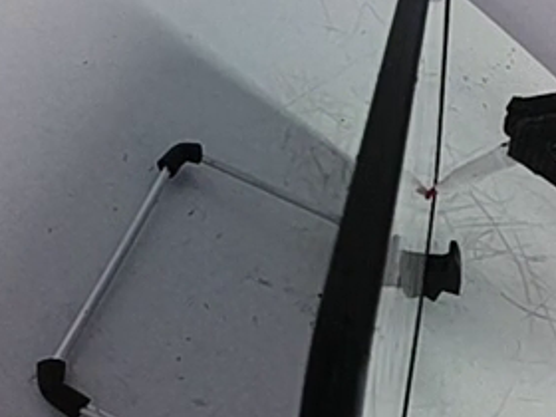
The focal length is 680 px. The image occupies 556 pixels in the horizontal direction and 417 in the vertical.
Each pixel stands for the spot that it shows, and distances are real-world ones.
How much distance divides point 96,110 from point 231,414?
0.575ft

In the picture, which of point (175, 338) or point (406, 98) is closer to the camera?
point (406, 98)

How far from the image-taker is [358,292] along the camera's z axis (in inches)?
2.63

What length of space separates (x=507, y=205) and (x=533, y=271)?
5.6cm

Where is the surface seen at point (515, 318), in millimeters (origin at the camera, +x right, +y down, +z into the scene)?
(144, 67, 390)

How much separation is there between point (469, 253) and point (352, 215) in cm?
35.5

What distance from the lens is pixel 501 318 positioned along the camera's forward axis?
385 millimetres

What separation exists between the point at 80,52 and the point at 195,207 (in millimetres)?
119

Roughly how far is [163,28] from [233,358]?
225 millimetres

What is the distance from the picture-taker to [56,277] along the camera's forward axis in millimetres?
281

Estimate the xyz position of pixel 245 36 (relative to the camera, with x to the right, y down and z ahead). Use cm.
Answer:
(-2.3, -11.7, 45.1)

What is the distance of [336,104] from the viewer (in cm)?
44.7

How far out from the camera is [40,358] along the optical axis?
25.6cm

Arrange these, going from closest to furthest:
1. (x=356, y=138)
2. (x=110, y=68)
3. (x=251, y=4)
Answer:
(x=110, y=68) < (x=356, y=138) < (x=251, y=4)

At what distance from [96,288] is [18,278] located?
3.4 centimetres

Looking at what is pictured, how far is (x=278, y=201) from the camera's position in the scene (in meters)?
0.37

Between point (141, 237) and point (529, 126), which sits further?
point (141, 237)

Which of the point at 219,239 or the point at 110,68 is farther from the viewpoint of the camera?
the point at 110,68

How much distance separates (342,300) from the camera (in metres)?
0.07

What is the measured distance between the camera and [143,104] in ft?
1.21

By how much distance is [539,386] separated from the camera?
1.192 ft

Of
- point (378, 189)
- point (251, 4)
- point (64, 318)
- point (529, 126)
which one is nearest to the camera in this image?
point (378, 189)

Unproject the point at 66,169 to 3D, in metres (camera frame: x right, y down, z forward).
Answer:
(-0.103, -0.019, 0.318)
